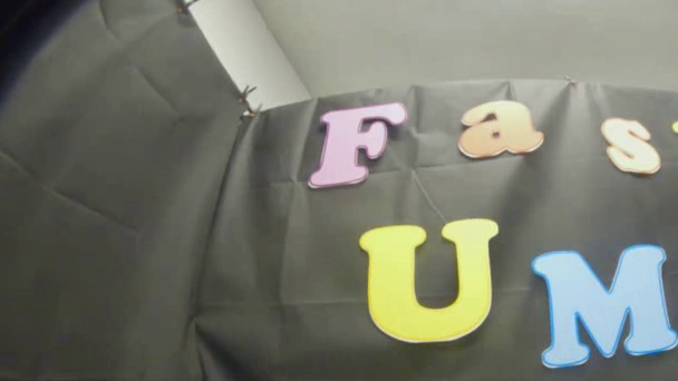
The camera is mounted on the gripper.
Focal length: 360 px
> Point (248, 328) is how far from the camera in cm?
93.2 cm.
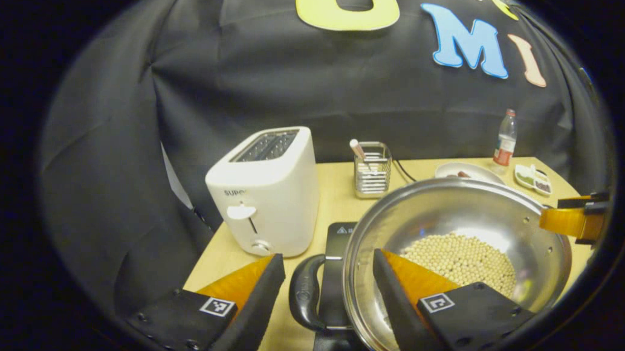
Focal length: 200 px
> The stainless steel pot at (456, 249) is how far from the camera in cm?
20.3 cm.
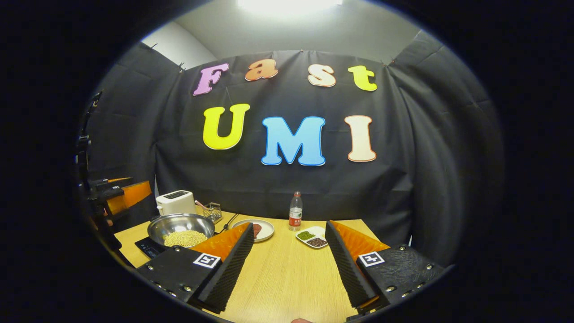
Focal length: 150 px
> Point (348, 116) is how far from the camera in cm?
72.4 cm.
